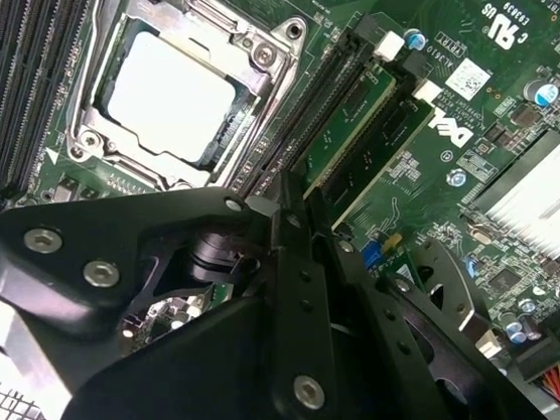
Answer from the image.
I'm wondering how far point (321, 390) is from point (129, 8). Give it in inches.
5.7

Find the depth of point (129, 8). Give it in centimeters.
14.4

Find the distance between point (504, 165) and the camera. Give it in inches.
6.9

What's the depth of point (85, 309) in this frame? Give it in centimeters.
6.4

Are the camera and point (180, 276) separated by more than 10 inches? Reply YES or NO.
NO

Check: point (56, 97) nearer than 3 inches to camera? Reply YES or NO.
NO

